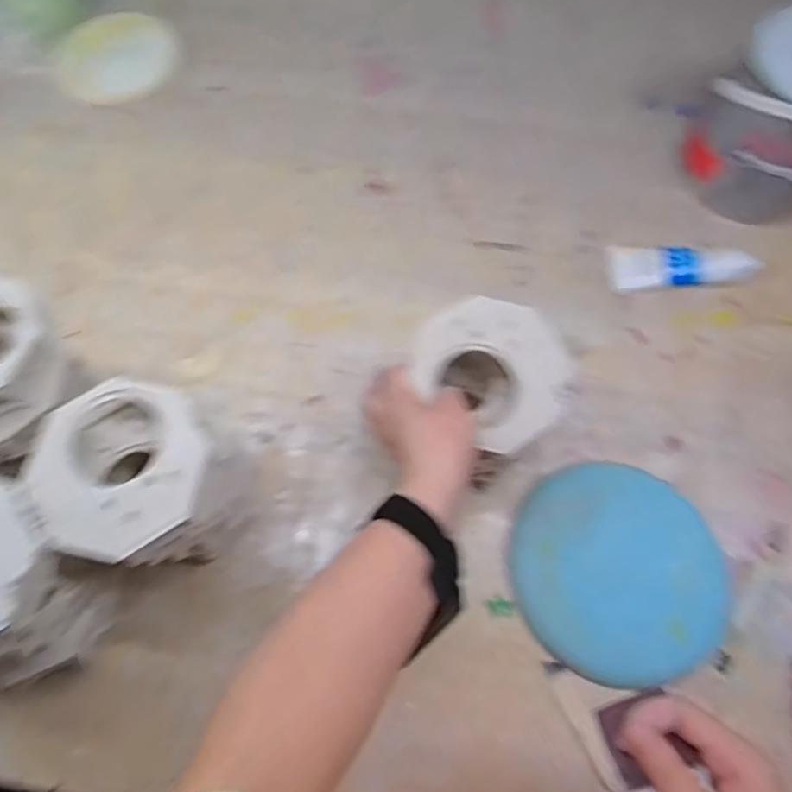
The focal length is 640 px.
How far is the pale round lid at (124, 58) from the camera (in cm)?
82.3
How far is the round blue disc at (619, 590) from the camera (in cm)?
55.0
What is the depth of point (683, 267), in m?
0.675
